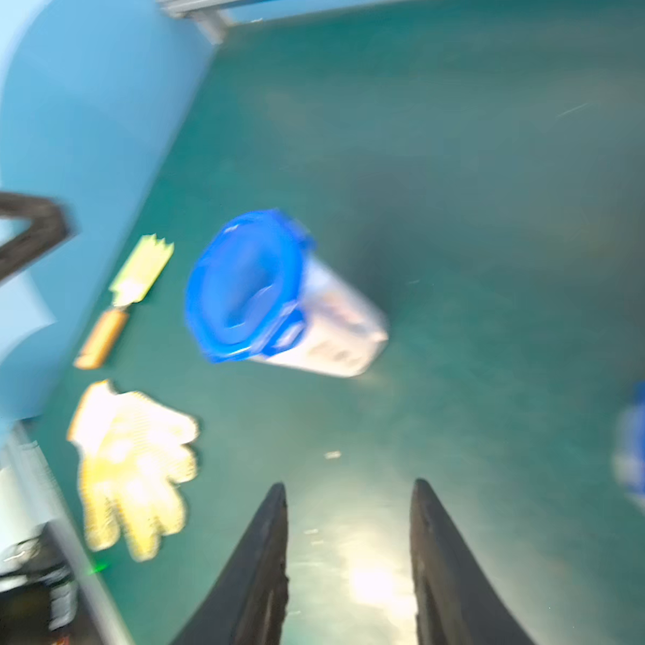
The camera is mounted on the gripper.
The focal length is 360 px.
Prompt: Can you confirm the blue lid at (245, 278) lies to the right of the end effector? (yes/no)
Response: no

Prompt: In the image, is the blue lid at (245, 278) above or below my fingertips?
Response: above

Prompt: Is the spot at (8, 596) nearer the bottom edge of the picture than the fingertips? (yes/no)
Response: yes

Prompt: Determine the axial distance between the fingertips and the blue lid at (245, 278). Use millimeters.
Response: 147 mm

